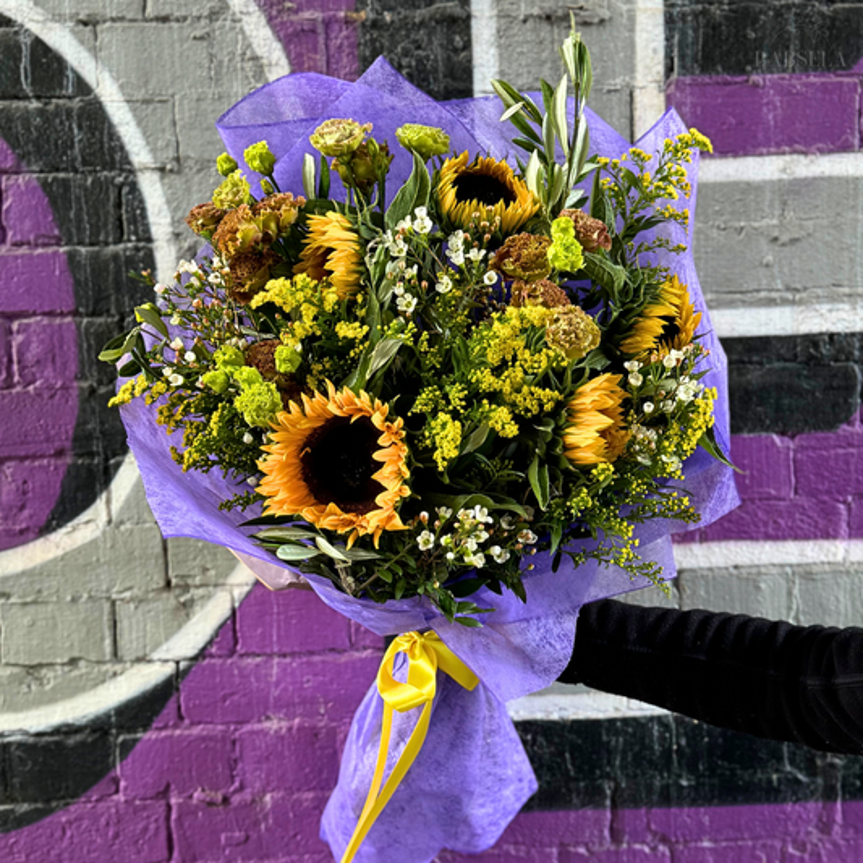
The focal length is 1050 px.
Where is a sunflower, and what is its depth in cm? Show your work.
Position in the image: (337, 465)
Edge pixels: (277, 416), (403, 525)
Span in pixels = √((403 − 277)² + (525 − 416)²) = 167 px
Real span ≈ 13.2 cm
Depth = focal length × real span / span in pixels = 1050 × 13.2 / 167 = 83.0 cm
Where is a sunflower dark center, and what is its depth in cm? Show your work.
Position in the image: (344, 463)
Edge pixels: (337, 416), (350, 512)
Span in pixels = √((350 − 337)² + (512 − 416)²) = 97 px
Real span ≈ 7.7 cm
Depth = focal length × real span / span in pixels = 1050 × 7.7 / 97 = 83.4 cm
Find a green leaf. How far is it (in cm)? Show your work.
Position in the image: (562, 115)
Edge pixels: (561, 78), (567, 156)
Span in pixels = √((567 − 561)² + (156 − 78)²) = 78 px
Real span ≈ 6.7 cm
Depth = focal length × real span / span in pixels = 1050 × 6.7 / 78 = 90.2 cm
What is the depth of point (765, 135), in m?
1.359
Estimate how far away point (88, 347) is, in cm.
136.4
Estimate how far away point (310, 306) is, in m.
0.830
